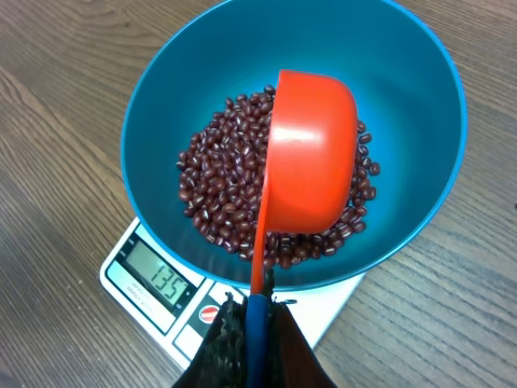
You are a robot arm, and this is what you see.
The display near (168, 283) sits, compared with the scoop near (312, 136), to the left in the photo.
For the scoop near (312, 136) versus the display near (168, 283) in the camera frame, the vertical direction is up.
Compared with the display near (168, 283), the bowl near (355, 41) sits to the right in the photo.
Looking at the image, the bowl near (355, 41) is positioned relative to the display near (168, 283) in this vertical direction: up.
